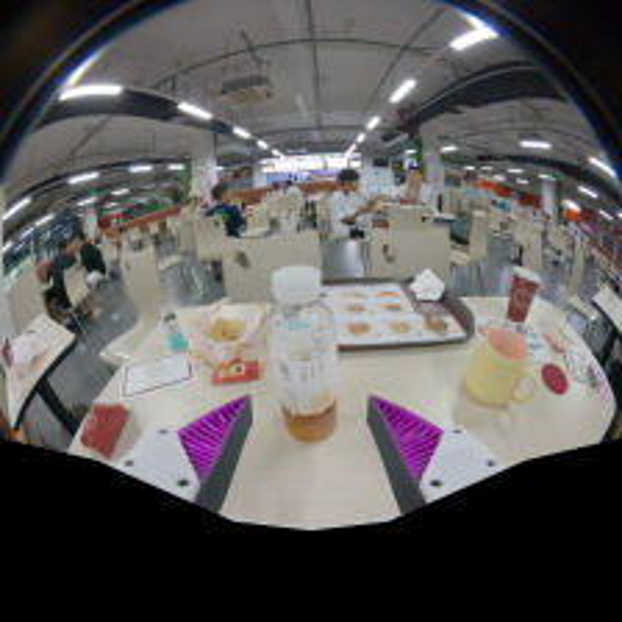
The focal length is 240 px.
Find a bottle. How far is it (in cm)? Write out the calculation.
Position in the image: (301, 329)
Opposite edges: (271, 355), (335, 352)
Apparent span = sqrt((335 - 271)^2 + (355 - 352)^2) = 64 px
Real span ≈ 5.8 cm
Distance = focal length * real span / apparent span = 240 * 5.8 / 64 = 21.8 cm
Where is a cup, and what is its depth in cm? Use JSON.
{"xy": [498, 367], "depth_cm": 24.4}
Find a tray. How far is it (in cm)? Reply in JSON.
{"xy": [454, 306], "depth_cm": 49.2}
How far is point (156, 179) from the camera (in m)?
5.92
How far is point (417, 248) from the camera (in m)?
0.79
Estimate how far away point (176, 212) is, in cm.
590.5
